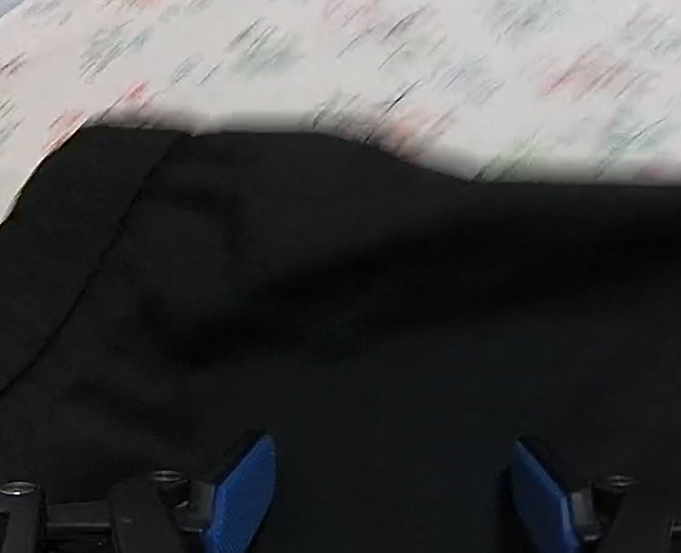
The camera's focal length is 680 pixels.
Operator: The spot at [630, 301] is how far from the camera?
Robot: The spot at [630, 301] is at a depth of 18.2 cm.
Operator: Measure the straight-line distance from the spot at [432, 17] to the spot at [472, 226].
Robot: The Euclidean distance from the spot at [432, 17] to the spot at [472, 226] measures 20.3 cm.
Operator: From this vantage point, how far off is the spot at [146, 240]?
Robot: From the viewpoint of this photo, the spot at [146, 240] is 18.6 cm away.
